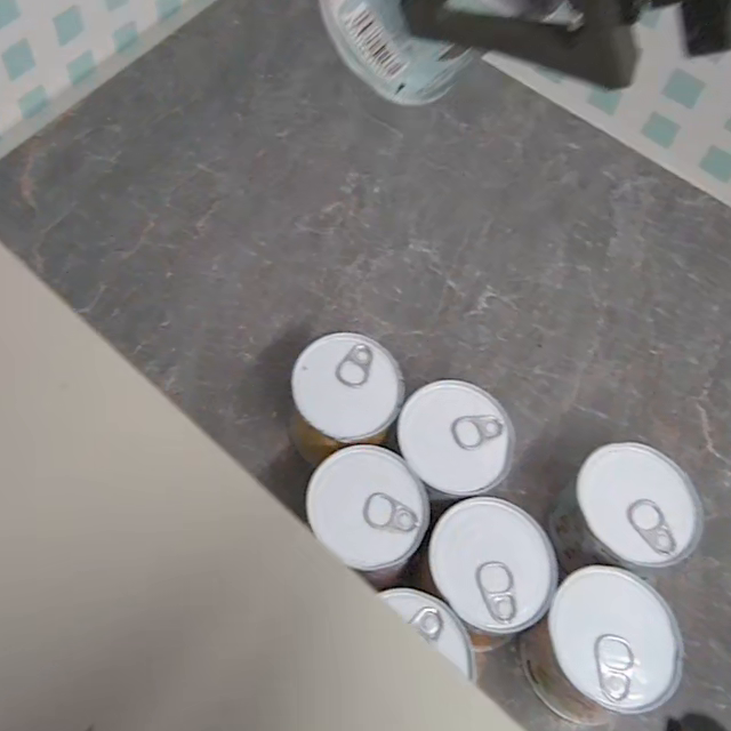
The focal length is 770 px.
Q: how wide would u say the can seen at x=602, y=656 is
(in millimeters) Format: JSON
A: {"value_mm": 90}
